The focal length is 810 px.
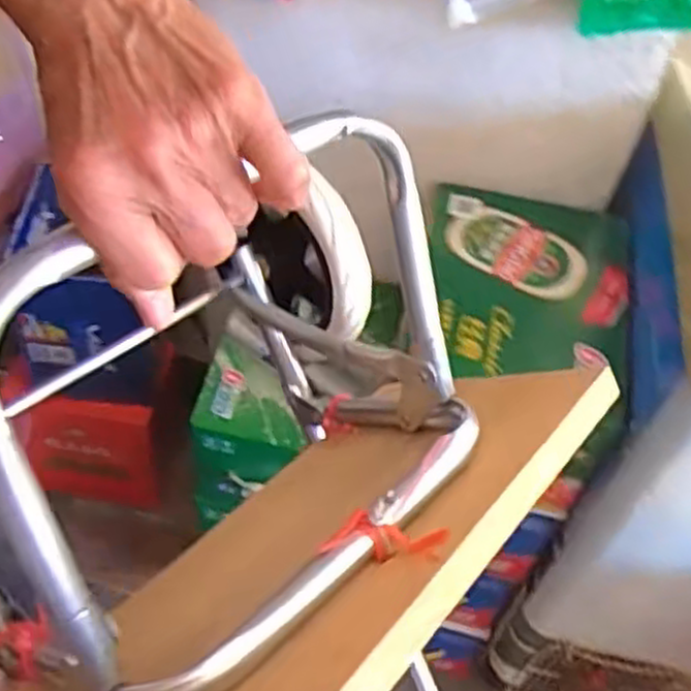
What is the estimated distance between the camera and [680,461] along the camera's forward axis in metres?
0.703

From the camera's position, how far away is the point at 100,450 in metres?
1.291

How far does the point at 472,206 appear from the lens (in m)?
0.901

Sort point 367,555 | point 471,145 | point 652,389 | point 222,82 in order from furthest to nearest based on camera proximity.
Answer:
1. point 471,145
2. point 652,389
3. point 367,555
4. point 222,82

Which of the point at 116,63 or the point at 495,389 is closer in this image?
the point at 116,63

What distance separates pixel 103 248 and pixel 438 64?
0.629 m

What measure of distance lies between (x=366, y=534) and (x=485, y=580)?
0.742 meters

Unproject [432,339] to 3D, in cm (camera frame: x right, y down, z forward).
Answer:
(4.5, -0.3, 43.1)

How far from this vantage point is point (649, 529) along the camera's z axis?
78.1 centimetres

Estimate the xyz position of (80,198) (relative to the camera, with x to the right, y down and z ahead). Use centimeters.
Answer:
(-8.4, -4.6, 25.2)

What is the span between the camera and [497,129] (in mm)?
871

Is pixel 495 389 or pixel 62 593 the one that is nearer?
pixel 62 593

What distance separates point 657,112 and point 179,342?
2.386 ft

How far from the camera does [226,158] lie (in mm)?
270

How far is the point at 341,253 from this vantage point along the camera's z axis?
486mm

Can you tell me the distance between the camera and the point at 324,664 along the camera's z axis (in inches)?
11.92

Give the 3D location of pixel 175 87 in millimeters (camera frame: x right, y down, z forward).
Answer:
(-55, -84, 261)

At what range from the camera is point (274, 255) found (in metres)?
0.537

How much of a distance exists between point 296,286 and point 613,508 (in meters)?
0.428

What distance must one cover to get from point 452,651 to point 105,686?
97.4 centimetres

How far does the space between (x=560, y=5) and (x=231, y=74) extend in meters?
0.567

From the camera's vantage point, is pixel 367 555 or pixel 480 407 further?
pixel 480 407

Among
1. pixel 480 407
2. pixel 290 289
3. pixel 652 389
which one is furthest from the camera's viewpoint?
pixel 652 389
